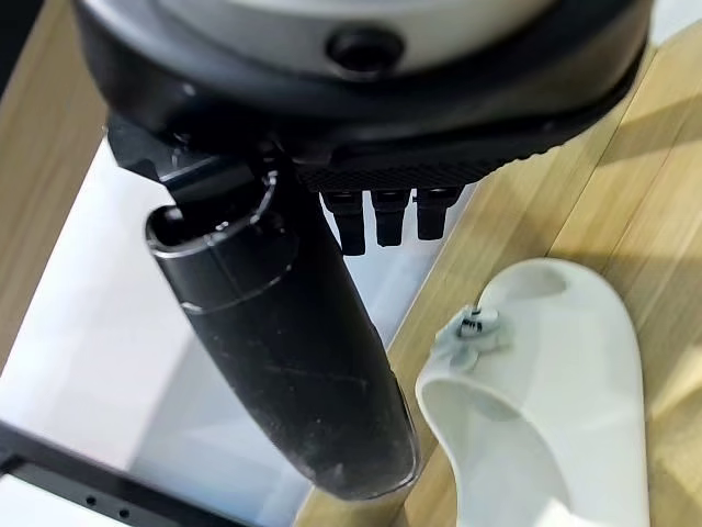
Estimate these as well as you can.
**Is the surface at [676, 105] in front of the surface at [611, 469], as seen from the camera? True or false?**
false

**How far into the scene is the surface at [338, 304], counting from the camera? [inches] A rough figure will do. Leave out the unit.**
3

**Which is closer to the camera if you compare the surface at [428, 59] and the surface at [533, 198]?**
surface at [428, 59]

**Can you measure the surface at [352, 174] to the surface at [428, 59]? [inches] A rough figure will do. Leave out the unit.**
1

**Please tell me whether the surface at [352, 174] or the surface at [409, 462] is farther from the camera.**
surface at [409, 462]

